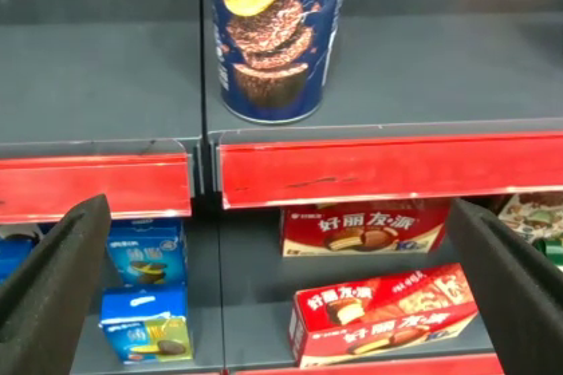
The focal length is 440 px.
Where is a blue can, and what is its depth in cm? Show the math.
Pixel: (272, 51)
Edges: (217, 53), (329, 53)
Size in the image = 329 − 217 = 112 px
True size ≈ 6.2 cm
Distance = focal length × true size ÷ size in the image = 440 × 6.2 ÷ 112 = 24.4 cm
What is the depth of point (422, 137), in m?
0.265
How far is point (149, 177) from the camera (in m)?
0.261
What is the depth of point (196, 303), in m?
0.637
